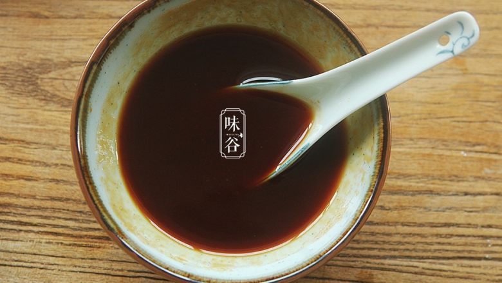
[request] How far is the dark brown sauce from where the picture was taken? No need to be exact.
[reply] 13 in
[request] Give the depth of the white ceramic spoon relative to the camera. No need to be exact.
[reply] 12 in
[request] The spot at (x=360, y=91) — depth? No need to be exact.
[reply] 12 in
